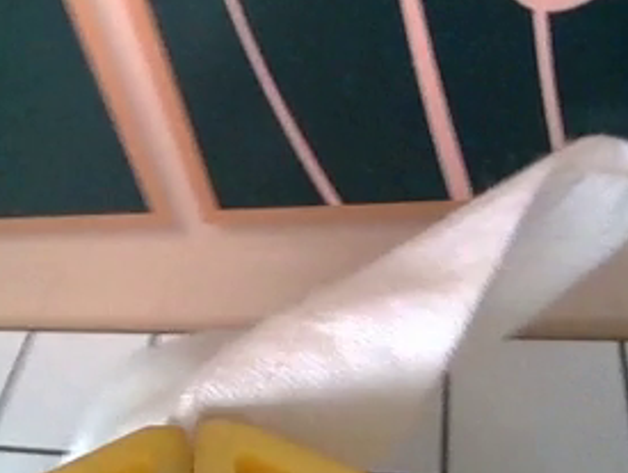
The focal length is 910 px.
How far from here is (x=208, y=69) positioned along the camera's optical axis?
0.475 metres

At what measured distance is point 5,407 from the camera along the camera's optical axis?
0.615 metres

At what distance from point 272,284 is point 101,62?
0.620 ft

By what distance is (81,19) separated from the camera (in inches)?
18.09

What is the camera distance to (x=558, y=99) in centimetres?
46.6

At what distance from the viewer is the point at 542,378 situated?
1.862ft

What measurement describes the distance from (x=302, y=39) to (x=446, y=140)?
96 mm

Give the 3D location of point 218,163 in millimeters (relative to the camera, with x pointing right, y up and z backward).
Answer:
(-56, 42, -522)

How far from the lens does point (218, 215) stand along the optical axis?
1.811 ft

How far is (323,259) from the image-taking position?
1.864ft

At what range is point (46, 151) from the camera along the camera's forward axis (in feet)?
1.744

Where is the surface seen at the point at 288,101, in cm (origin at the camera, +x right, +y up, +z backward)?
(-1.4, 7.2, -48.4)

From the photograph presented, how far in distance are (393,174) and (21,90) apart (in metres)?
0.217

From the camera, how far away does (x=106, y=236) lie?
57.9cm

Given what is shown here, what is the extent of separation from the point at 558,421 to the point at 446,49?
22.7cm

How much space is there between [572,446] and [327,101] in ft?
0.763

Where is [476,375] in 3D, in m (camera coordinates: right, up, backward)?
(0.095, -0.082, -0.575)

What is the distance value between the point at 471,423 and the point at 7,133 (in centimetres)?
32.2
